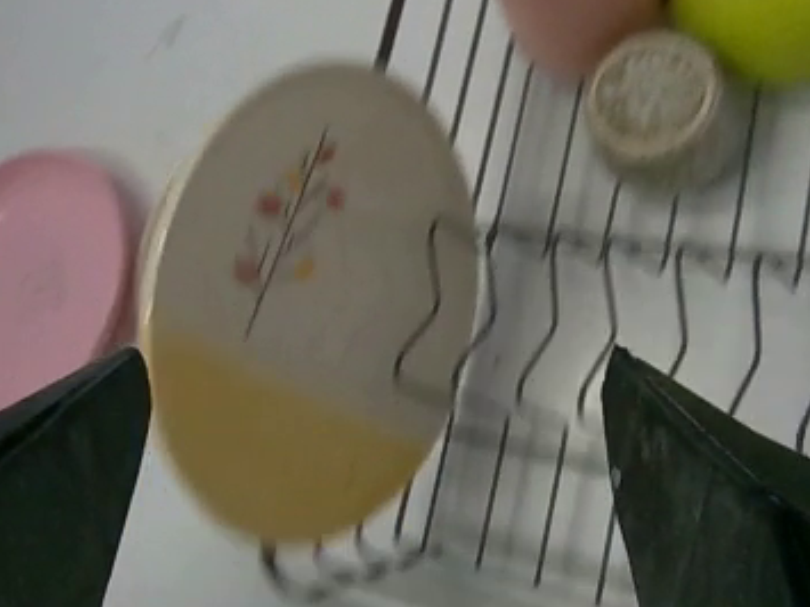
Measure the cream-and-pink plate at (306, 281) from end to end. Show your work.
Real size ≈ 18.5 cm
Edge pixels: (308, 67), (308, 539)
Size in the image = 539 − 67 = 472 px
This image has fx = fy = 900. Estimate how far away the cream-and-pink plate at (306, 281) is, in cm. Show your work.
Depth = focal length × real size ÷ size in the image = 900 × 18.5 ÷ 472 = 35.3 cm
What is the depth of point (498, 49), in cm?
53.5
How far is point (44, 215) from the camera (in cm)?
65.4
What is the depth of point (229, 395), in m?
0.327
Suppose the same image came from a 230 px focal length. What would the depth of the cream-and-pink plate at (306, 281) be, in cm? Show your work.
Depth = focal length × real size ÷ size in the image = 230 × 18.5 ÷ 472 = 9.0 cm
